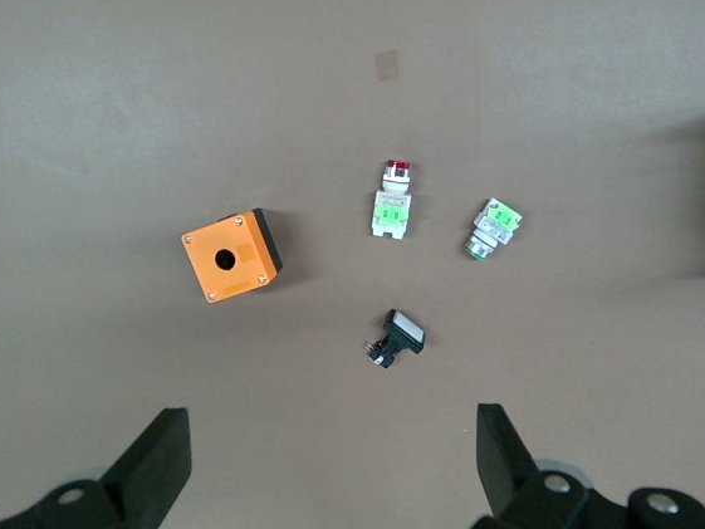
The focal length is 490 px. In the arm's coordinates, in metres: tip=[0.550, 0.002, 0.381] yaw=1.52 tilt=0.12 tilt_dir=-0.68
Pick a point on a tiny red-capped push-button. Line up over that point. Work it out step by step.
Tiny red-capped push-button: pixel (391, 204)
Where the gripper would land: (382, 227)
Error right in the image ≈ 0.011 m
Error up in the image ≈ 0.026 m
Image right, in the arm's axes = (cos(yaw), sin(yaw)) = (cos(1.52), sin(1.52)) = (0.051, 0.999)
Image up, in the arm's axes = (-sin(yaw), cos(yaw)) = (-0.999, 0.051)
Move = error right × image right + error up × image up = 0.011 × (0.051, 0.999) + 0.026 × (-0.999, 0.051) = (-0.025, 0.012) m
Target = tip + move = (0.550, 0.002) + (-0.025, 0.012) = (0.525, 0.014) m
Distance to move = √((-0.025)² + 0.012²) = 0.028 m
Lined up before the move (within 0.02 m)? 0.028 ≥ 0.02, so no
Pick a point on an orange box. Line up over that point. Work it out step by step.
Orange box: pixel (231, 255)
Where the gripper would land: (382, 227)
Error right in the image ≈ -0.157 m
Error up in the image ≈ -0.025 m
Image right, in the arm's axes = (cos(yaw), sin(yaw)) = (cos(1.52), sin(1.52)) = (0.051, 0.999)
Image up, in the arm's axes = (-sin(yaw), cos(yaw)) = (-0.999, 0.051)
Move = error right × image right + error up × image up = -0.157 × (0.051, 0.999) + (-0.025) × (-0.999, 0.051) = (0.017, -0.158) m
Target = tip + move = (0.550, 0.002) + (0.017, -0.158) = (0.567, -0.156) m
Distance to move = √(0.017² + (-0.158)²) = 0.159 m
Lined up before the move (within 0.02 m)? 0.159 ≥ 0.02, so no
